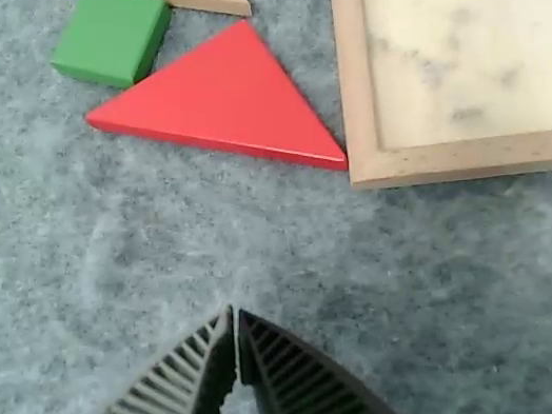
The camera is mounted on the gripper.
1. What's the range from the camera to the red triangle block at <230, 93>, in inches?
Approximately 6.4 inches
